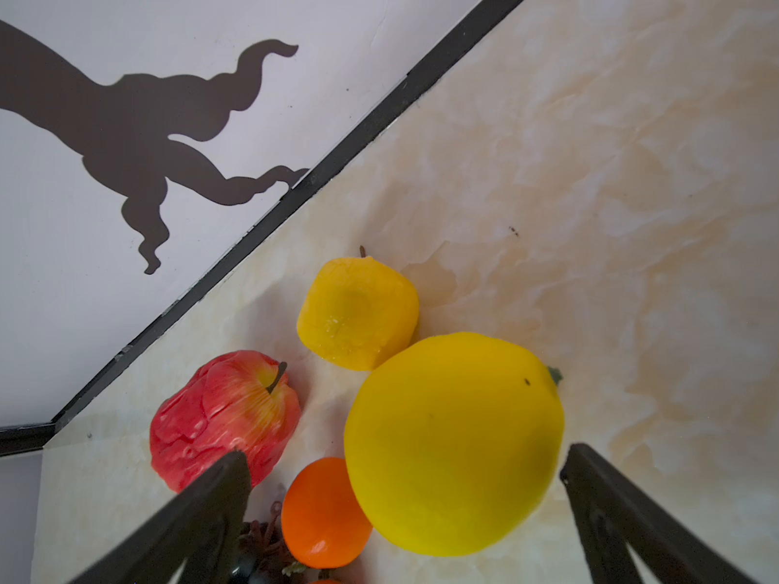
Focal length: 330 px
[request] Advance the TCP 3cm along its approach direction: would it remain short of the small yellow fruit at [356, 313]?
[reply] Yes
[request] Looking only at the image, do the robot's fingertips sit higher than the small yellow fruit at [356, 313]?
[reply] No
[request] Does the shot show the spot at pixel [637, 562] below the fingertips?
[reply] Yes
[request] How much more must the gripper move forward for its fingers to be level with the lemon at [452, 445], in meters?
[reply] 0.005m
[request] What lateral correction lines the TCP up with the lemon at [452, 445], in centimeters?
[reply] 1.3cm right
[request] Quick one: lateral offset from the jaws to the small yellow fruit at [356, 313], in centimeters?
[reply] 2.3cm left
